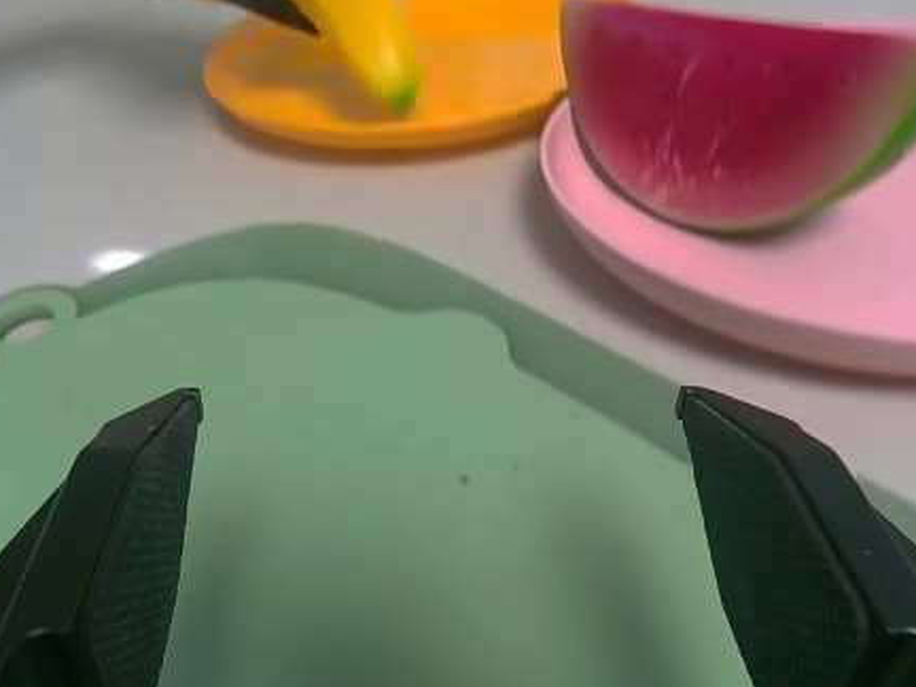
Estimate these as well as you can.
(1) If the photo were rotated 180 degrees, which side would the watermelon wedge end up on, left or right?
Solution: Left.
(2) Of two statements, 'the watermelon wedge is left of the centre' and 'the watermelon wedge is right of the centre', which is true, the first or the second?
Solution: The second.
